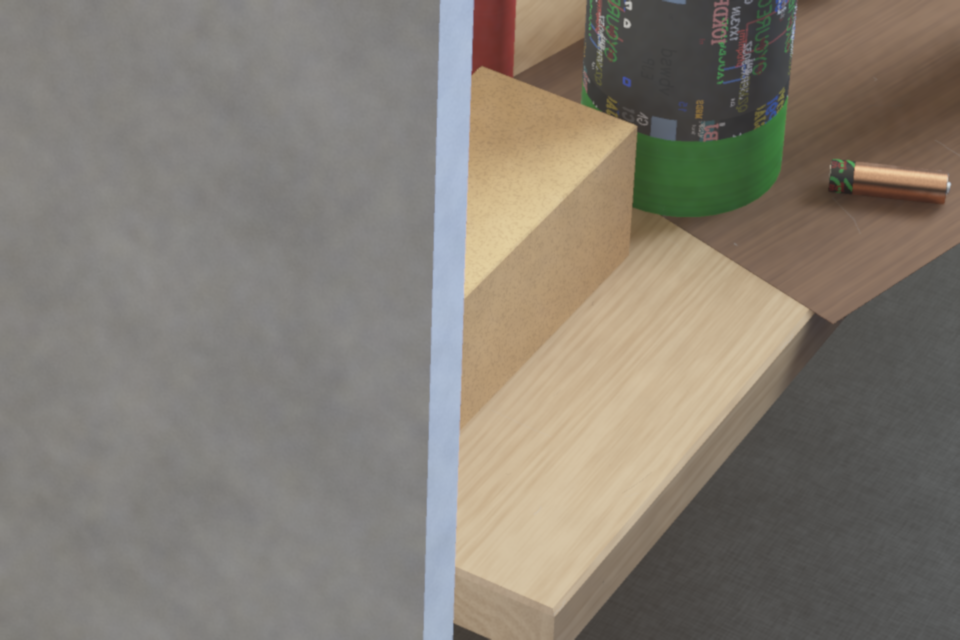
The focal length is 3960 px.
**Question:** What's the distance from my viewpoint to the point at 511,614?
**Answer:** about 1.50 m

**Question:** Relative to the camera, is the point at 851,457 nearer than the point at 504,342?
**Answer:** no

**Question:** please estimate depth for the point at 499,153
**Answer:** about 1.60 m

